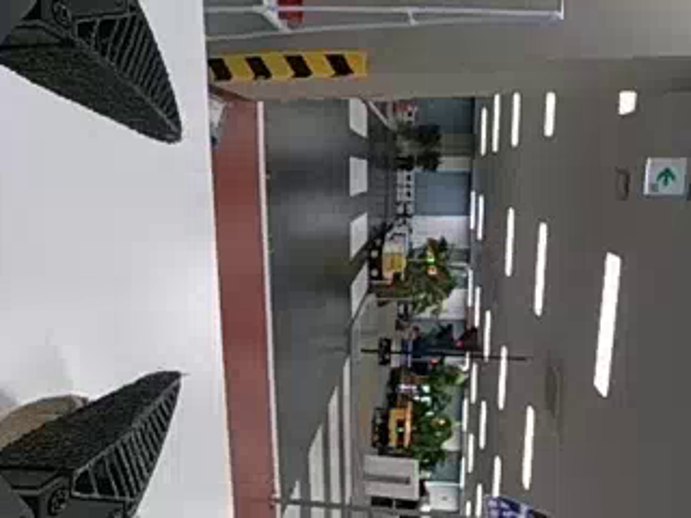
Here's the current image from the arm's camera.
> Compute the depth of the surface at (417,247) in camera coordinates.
10.78m.
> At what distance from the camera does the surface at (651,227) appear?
3.36m.
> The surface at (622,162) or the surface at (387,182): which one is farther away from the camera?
The surface at (387,182).
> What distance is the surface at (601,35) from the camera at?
1.87m.
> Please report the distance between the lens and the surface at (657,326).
3.26m.
